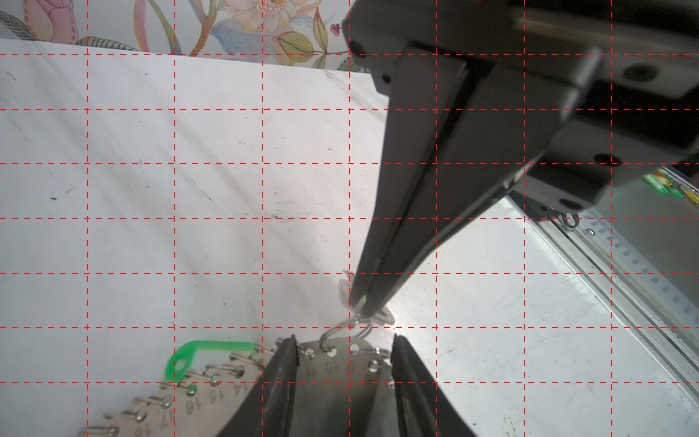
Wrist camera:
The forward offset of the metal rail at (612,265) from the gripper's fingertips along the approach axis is 6 inches.
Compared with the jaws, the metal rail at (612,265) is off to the right.
